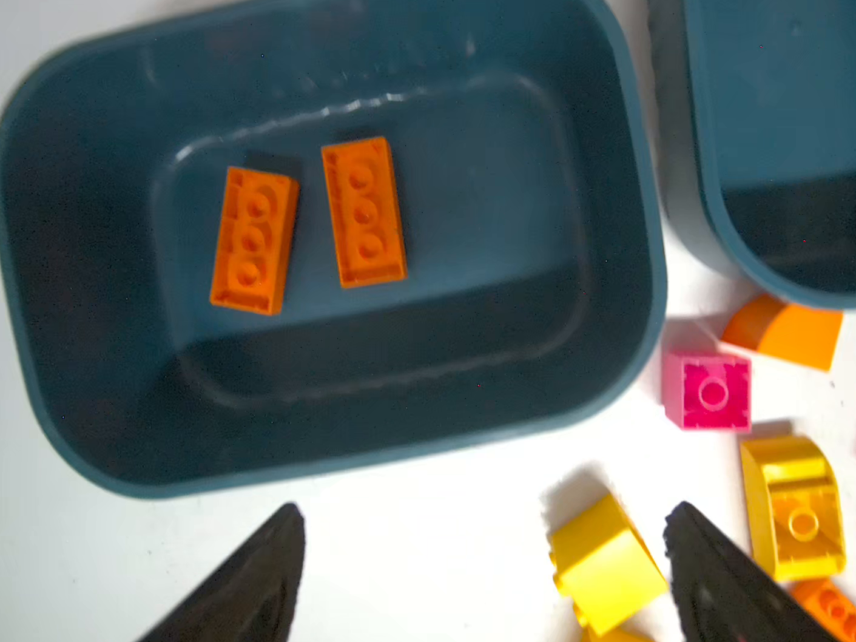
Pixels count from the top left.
Input: Teleop here, how wide is the orange brick at (x=358, y=165) so I can set the jaws?
Output: roughly 3.4 centimeters
Input: Estimate the yellow brick at (x=608, y=574)'s real width, not how big it looks in the image.
Output: roughly 4.3 centimeters
Input: Give me the range from the camera to the yellow brick at (x=608, y=574).
Output: roughly 18.5 centimeters
Input: Tell me how far it is between the orange brick at (x=358, y=165) and the pink brick at (x=705, y=380).
Output: roughly 19.0 centimeters
Input: How far away from the viewer does the orange brick at (x=358, y=165) sit?
Output: roughly 19.9 centimeters
